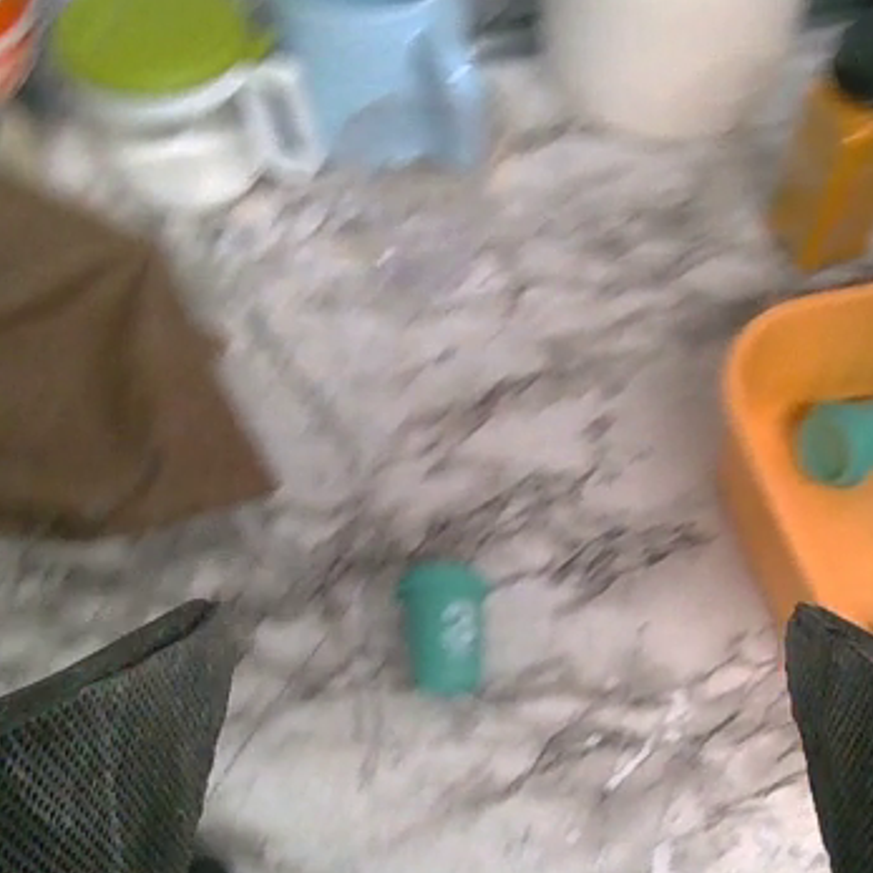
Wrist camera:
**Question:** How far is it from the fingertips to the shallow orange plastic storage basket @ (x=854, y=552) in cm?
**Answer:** 28.3 cm

